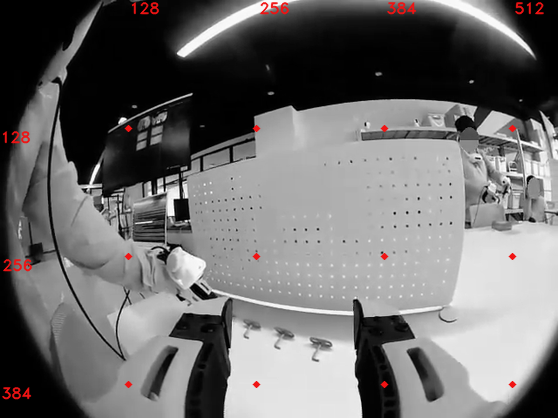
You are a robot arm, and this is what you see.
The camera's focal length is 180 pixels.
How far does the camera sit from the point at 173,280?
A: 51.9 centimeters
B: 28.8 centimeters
B
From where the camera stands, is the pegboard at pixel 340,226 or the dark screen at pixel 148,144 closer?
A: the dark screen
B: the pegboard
B
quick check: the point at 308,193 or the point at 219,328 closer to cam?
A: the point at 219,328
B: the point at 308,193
A
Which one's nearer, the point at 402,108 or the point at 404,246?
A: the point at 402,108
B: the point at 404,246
B
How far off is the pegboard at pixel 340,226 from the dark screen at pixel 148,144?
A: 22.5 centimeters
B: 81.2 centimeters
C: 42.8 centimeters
B
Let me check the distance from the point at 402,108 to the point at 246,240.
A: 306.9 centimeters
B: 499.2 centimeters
A
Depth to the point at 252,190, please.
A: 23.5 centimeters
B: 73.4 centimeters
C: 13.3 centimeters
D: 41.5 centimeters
D
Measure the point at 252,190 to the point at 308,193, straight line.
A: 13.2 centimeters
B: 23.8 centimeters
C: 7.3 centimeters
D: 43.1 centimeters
A
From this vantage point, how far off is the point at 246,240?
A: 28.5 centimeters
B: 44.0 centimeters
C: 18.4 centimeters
B
